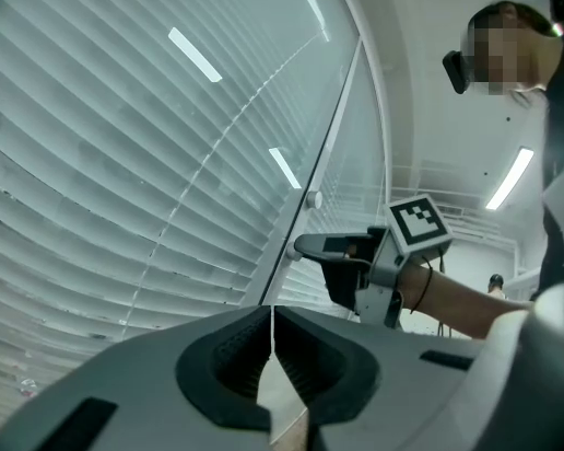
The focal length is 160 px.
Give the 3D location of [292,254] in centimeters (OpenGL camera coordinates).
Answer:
(1.6, -4.5, -25.2)

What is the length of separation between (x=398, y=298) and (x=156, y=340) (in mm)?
204

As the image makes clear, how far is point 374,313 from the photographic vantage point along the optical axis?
0.150 metres

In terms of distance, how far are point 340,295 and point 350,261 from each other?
0.058 meters

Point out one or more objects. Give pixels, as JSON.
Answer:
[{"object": "ceiling strip light", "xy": [512, 177]}, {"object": "glass", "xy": [192, 56]}]

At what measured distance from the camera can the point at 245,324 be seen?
0.076 meters

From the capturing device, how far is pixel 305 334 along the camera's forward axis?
2.83 inches

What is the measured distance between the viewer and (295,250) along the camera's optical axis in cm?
23.2

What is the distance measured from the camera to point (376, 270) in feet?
0.495

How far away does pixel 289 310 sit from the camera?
0.095m

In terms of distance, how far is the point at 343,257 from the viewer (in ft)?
0.613

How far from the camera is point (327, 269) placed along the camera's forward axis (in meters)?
0.219

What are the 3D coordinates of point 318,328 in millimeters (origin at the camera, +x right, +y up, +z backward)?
(18, -48, -70)

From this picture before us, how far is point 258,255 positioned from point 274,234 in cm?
4.3
